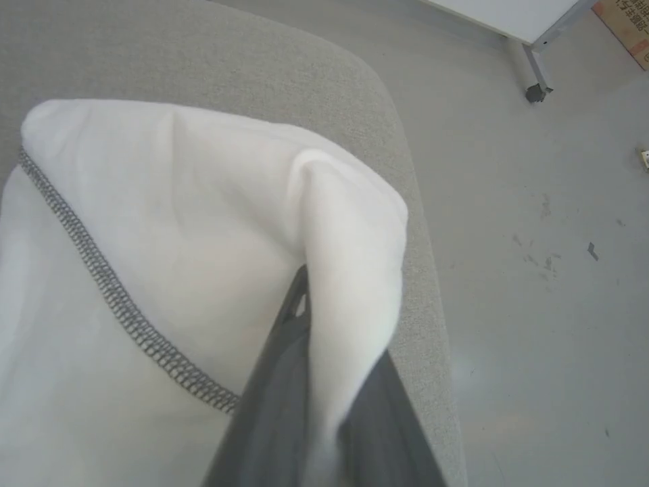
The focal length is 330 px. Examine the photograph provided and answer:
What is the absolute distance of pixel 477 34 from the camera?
1.136 m

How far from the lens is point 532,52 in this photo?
111.3 cm

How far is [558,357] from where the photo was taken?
769 millimetres

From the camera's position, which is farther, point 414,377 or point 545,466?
point 545,466

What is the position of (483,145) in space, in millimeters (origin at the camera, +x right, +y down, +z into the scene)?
(440, -271, 933)

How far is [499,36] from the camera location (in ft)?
3.916

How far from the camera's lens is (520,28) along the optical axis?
1052 mm

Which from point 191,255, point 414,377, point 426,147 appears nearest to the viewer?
point 191,255

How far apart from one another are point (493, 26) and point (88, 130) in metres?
1.260

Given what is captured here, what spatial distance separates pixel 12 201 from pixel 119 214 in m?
0.054

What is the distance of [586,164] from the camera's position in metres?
1.112

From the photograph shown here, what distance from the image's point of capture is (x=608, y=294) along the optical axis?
920 millimetres

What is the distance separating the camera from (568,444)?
27.47 inches

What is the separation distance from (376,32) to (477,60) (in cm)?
37.9

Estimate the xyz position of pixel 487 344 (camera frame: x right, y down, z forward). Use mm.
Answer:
(342, 212, 706)

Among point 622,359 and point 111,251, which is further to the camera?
point 622,359

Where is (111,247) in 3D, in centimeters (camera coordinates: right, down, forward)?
(-9.1, 0.2, 13.8)

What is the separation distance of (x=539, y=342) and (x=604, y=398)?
8.89 inches

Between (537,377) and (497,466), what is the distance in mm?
216

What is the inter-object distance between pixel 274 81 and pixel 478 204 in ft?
2.366

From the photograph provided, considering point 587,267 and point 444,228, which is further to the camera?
point 587,267

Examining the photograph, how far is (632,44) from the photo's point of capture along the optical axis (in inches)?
67.12

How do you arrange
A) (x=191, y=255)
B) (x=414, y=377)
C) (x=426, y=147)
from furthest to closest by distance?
(x=426, y=147) > (x=414, y=377) > (x=191, y=255)
